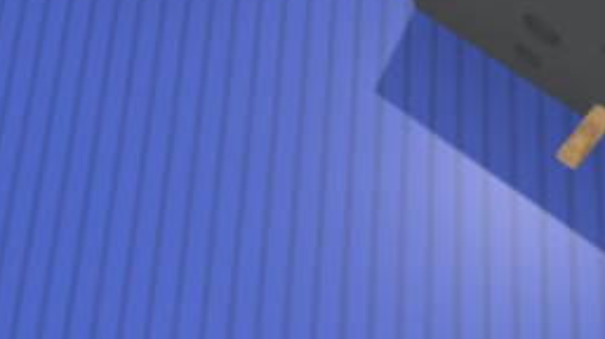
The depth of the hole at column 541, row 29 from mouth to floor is 5 mm.
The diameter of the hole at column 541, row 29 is 15 mm.
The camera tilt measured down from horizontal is 66°.
